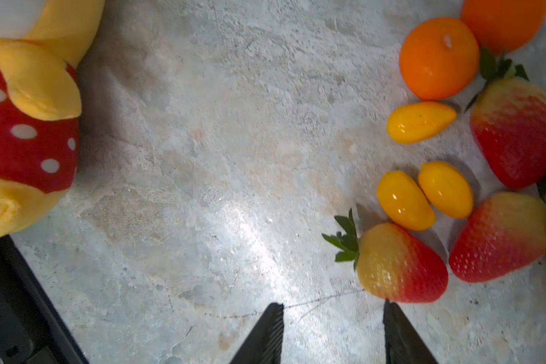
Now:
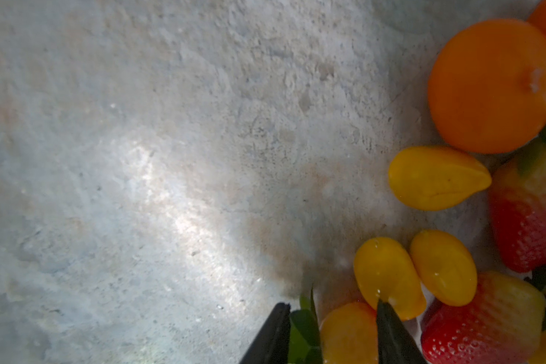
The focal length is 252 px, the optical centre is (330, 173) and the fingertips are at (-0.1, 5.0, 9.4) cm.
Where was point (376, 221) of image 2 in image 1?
[390, 166]
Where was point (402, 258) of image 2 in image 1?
[407, 181]
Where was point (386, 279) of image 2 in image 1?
[401, 200]
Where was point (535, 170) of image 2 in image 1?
[484, 98]
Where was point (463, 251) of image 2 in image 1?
[455, 172]
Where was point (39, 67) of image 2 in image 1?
[213, 109]
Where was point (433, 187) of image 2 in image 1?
[411, 122]
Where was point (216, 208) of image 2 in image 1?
[290, 168]
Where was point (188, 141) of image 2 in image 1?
[273, 131]
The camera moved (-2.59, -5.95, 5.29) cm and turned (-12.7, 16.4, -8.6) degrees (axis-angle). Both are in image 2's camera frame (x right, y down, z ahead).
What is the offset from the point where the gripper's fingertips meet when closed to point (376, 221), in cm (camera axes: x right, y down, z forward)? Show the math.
In image 1: (390, 166)
Lens distortion: small
Without the rotation = (390, 166) rotated by (12.7, -16.4, 8.6) degrees = (322, 113)
Parallax in y = 113 - 221 = -108 px
Pixels from centre = 113 - 173 = -60 px
Depth = (focal length · move down - pixels from centre · move ahead) / parallax = (252 · (-5.95) - (-60) · 5.29) / (-108) = (-1499.4 - (-317.4)) / (-108) = -1182 / (-108) = 10.9 cm
Right of the camera ≈ 2.0 cm
Down from the camera ≈ 1.9 cm
From the fingertips = (right, down, depth) - fingertips = (2.0, 1.9, 10.9) - (-0.1, 5.0, 9.4) = (2.1, -3.1, 1.5) cm
Between the fingers? no
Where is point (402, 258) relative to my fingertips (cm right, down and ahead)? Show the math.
In image 1: (407, 181)
Lens distortion: small
Without the rotation = (407, 181) rotated by (12.7, -16.4, 8.6) degrees = (335, 131)
Parallax in y = 131 - 258 = -127 px
Pixels from centre = 131 - 173 = -42 px
Depth = (focal length · move down - pixels from centre · move ahead) / parallax = (252 · (-5.95) - (-42) · 5.29) / (-127) = (-1499.4 - (-222.18)) / (-127) = -1277.22 / (-127) = 10.1 cm
Right of the camera ≈ 2.9 cm
Down from the camera ≈ 3.2 cm
From the fingertips = (right, down, depth) - fingertips = (2.9, 3.2, 10.1) - (-0.1, 5.0, 9.4) = (3.0, -1.8, 0.7) cm
Between the fingers? maybe
